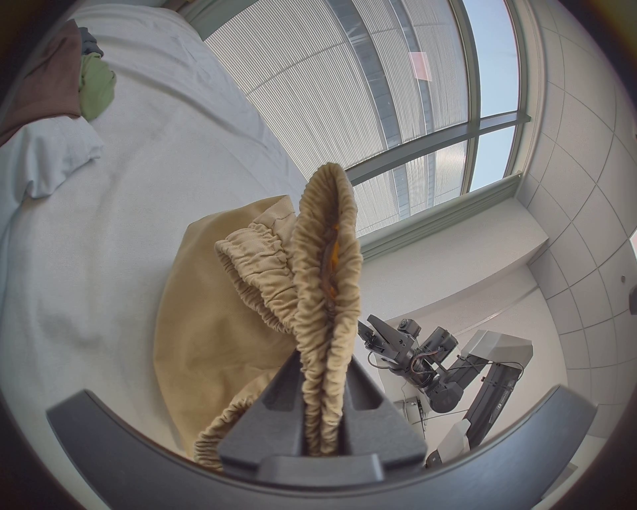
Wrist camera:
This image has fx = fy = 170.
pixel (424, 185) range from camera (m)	1.49
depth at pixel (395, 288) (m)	1.85
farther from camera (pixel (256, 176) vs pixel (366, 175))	pixel (366, 175)
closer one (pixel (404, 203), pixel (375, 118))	pixel (375, 118)
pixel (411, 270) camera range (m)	1.86
